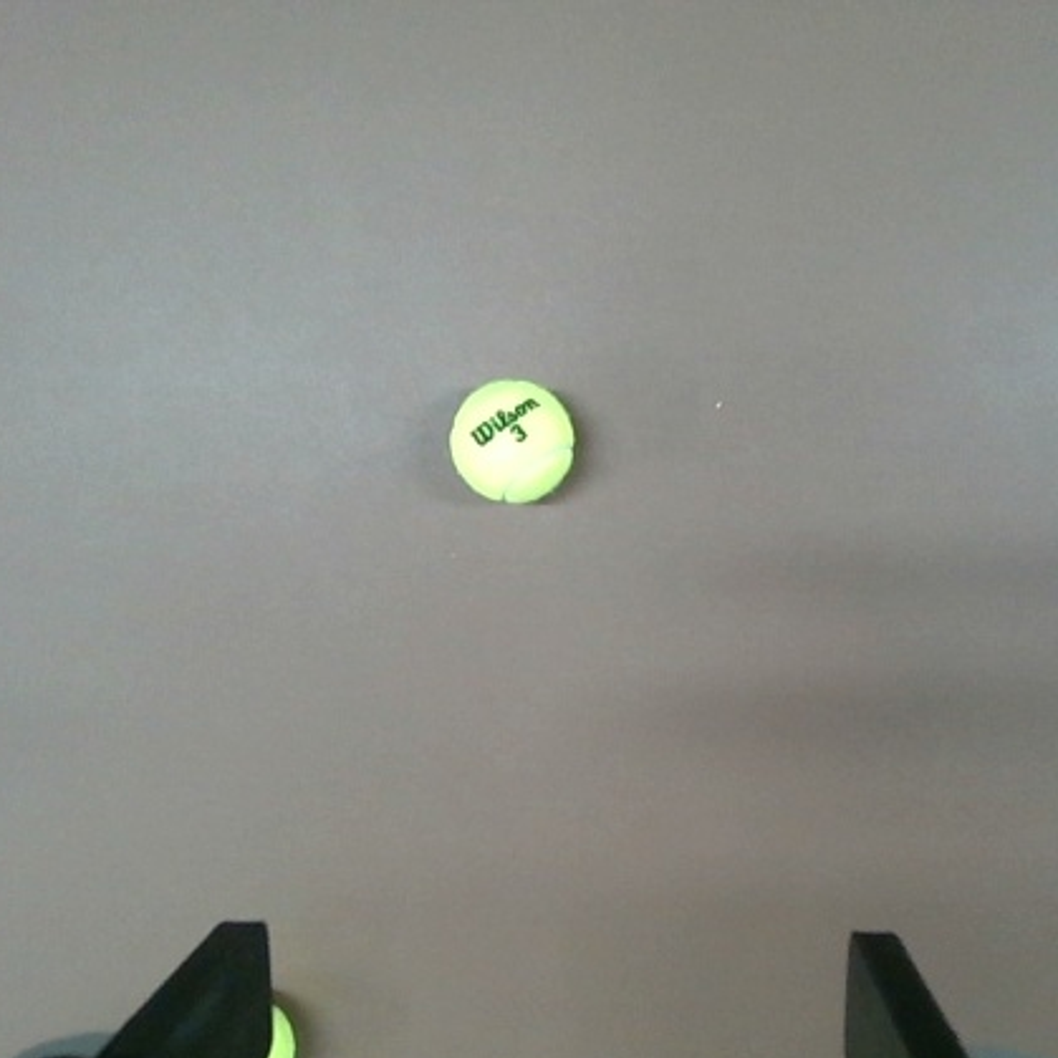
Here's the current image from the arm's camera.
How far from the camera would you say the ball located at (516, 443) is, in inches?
about 20.7 in
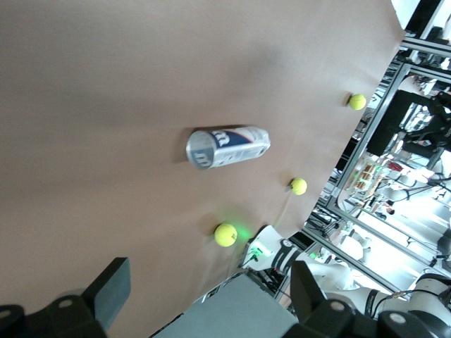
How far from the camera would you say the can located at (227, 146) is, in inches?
about 21.5 in
